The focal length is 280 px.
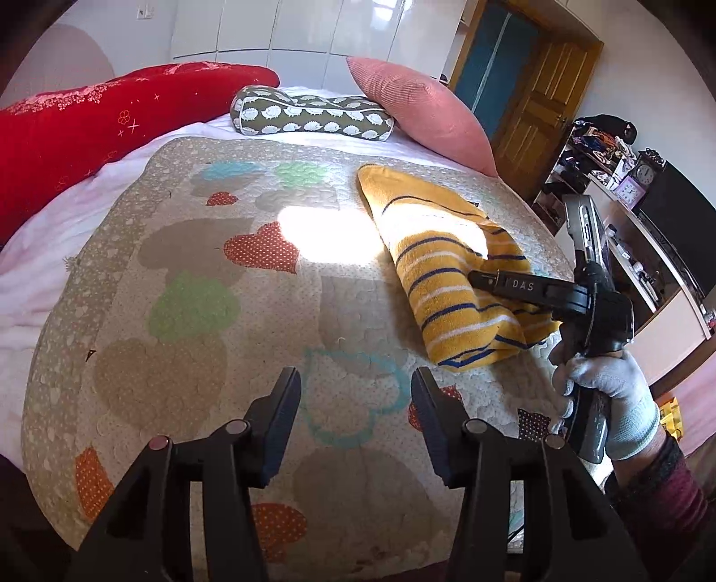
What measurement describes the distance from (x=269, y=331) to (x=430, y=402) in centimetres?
17.4

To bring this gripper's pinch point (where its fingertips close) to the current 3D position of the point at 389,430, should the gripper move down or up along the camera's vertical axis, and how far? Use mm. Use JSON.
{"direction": "down", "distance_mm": 64}

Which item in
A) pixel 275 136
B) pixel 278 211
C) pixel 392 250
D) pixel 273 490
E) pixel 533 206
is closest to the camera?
pixel 273 490

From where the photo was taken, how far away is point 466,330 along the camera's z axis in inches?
8.53

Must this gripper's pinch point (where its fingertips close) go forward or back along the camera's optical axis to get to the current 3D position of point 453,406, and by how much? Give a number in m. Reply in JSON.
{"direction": "back", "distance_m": 0.042}

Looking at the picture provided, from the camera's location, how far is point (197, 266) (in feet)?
0.86

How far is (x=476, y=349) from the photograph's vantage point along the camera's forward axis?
22.5 centimetres

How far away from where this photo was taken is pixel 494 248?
0.30m

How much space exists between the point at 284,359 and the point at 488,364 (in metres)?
0.20

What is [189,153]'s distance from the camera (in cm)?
40.3

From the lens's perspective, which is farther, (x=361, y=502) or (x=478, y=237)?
(x=478, y=237)

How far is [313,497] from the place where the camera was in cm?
15.2

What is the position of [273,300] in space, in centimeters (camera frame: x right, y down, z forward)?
(-7.9, -0.1, 25.5)

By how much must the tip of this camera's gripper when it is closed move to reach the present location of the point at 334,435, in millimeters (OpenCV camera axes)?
(-16, 63, 54)

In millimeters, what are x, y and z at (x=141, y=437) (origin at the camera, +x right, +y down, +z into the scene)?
(-157, 99, 137)

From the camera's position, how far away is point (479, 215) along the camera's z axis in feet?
1.15

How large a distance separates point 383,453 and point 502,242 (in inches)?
10.67

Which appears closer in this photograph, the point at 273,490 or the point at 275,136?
the point at 273,490

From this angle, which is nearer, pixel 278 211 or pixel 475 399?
pixel 475 399

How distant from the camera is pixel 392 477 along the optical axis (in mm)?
171

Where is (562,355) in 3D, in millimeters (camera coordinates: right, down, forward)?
(176, 46, 183)

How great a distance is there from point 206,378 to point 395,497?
0.560 feet

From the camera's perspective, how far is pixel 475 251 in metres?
0.29

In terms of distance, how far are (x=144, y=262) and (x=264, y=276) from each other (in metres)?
0.15

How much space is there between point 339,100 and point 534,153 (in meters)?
2.39

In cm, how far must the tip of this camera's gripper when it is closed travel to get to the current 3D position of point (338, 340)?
11.2

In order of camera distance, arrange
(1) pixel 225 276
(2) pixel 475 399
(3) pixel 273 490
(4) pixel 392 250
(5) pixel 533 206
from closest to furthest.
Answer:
(3) pixel 273 490 → (2) pixel 475 399 → (1) pixel 225 276 → (4) pixel 392 250 → (5) pixel 533 206
